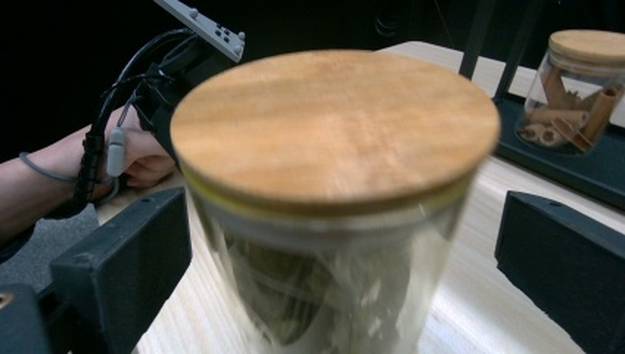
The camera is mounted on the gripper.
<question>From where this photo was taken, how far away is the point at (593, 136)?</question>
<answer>around 27.2 centimeters</answer>
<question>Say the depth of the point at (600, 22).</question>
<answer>around 169.4 centimeters</answer>
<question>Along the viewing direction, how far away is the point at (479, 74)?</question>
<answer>around 48.6 centimeters</answer>
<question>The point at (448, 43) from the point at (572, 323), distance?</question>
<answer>around 177.1 centimeters</answer>
